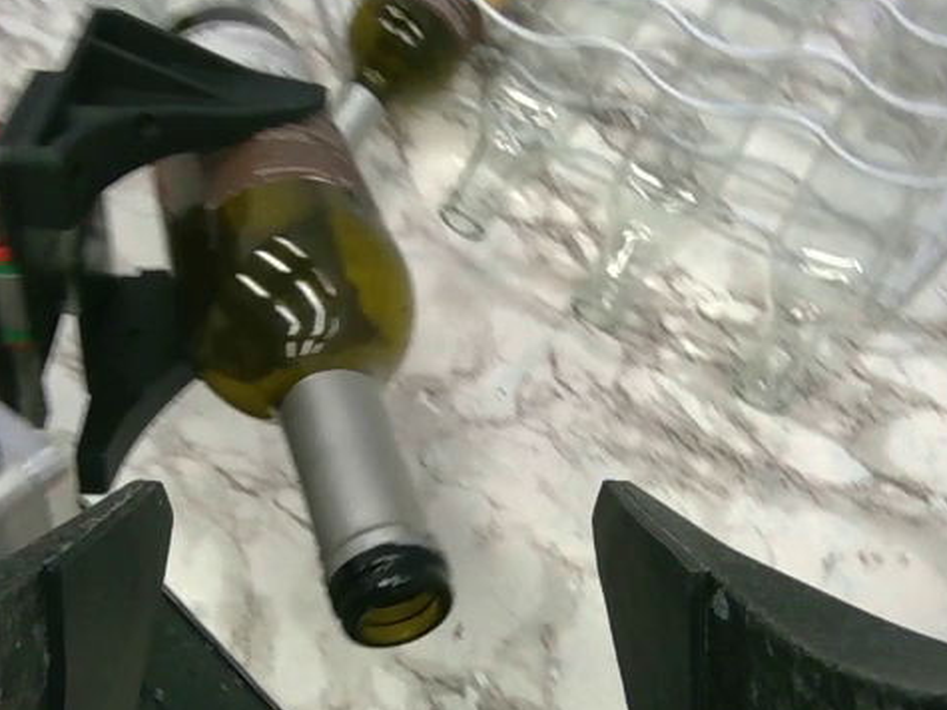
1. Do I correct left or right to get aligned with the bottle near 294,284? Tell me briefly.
From the hand's current position, the bottle near 294,284 is to the left.
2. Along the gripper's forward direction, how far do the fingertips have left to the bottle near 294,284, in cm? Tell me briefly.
The approach depth from the fingertips to the bottle near 294,284 is about 10.0 centimetres.
